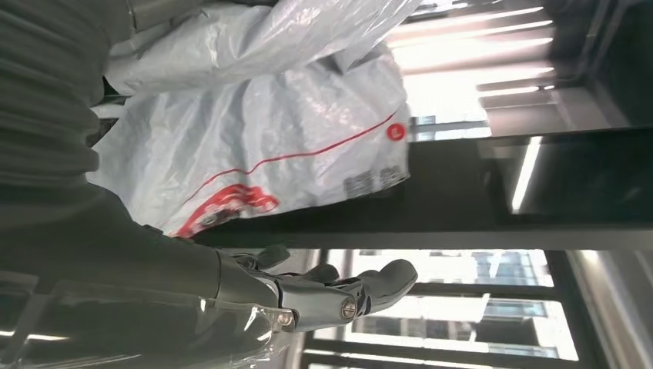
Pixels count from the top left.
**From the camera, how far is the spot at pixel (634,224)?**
Roughly 0.322 meters.

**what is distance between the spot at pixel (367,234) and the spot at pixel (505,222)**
Roughly 0.150 meters.

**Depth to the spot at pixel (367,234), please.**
Roughly 0.386 meters.

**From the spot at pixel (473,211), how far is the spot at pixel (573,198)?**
Roughly 0.102 meters.

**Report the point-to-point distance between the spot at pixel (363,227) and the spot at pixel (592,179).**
Roughly 0.258 meters.

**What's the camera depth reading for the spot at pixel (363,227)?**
Roughly 0.389 meters.

